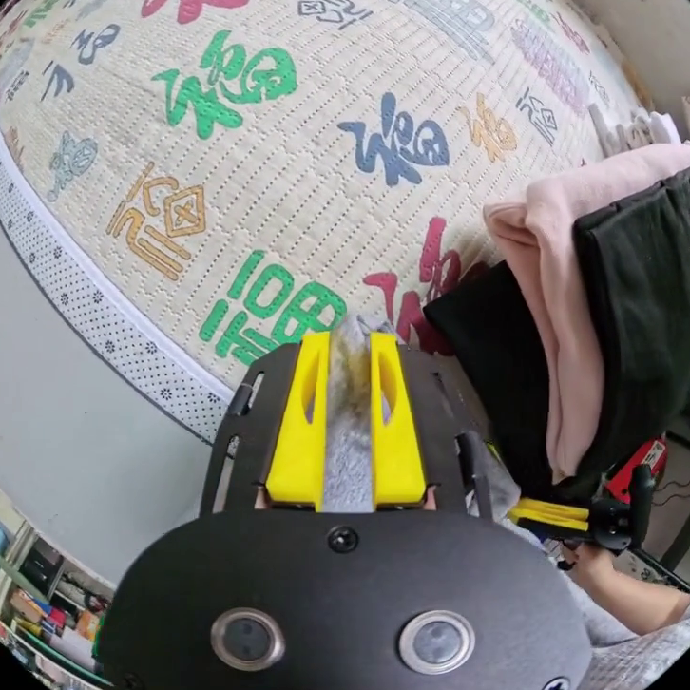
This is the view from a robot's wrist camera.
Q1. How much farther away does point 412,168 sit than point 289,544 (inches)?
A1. 6.2 in

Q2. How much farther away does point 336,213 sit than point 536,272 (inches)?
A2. 2.0 in

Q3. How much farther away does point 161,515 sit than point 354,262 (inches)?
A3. 1.5 in

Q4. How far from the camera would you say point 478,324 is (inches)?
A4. 8.5 in

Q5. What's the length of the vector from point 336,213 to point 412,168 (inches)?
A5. 3.3 in

